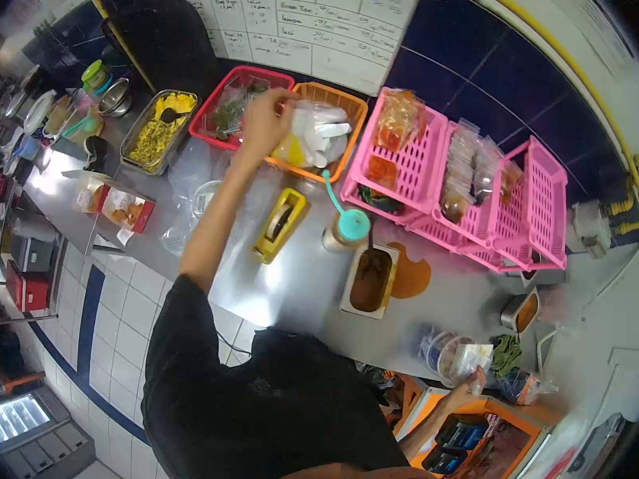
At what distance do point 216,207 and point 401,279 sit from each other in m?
0.538

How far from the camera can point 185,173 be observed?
657 mm

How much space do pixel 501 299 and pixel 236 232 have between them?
1.000 meters

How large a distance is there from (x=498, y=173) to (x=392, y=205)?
342 millimetres

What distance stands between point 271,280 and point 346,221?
297 mm

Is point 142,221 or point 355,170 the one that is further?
point 142,221

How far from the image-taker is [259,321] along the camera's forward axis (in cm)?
64.6

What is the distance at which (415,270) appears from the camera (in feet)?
2.188

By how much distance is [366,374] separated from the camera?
45.67 inches

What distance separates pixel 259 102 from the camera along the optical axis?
1.104 ft

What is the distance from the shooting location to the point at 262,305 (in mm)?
650

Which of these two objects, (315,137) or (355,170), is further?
(315,137)

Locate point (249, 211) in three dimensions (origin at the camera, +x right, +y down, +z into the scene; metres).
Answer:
(-0.189, -0.077, 0.649)

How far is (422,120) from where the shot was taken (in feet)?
1.799

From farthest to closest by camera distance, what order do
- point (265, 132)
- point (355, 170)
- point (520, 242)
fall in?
point (520, 242) > point (355, 170) > point (265, 132)

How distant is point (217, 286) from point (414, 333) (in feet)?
1.971

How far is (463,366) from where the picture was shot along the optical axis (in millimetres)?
466

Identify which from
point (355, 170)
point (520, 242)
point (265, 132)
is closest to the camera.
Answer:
point (265, 132)

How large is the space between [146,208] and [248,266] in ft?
1.204

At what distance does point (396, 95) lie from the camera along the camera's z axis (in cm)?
53.1

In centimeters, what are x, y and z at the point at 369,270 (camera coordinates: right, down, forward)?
(13.0, 8.1, 63.2)

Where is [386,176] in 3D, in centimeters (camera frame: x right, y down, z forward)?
(15.8, -14.6, 54.8)

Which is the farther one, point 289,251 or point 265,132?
point 289,251
